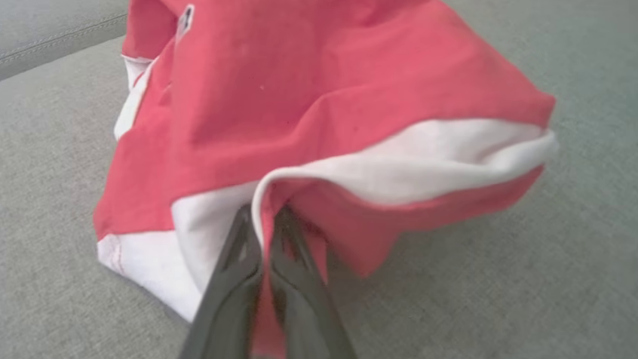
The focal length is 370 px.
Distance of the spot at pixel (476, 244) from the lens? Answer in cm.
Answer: 16.0
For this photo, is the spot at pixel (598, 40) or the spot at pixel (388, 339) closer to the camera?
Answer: spot at pixel (388, 339)
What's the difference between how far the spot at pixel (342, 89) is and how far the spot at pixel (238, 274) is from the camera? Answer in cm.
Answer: 4.2
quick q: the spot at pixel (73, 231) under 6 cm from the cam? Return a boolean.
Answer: False
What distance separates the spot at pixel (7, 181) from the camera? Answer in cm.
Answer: 16.9
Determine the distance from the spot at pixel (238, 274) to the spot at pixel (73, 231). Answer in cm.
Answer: 11.9
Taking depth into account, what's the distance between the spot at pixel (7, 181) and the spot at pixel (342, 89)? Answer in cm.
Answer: 18.0
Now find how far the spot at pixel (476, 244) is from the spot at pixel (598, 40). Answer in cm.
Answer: 22.1
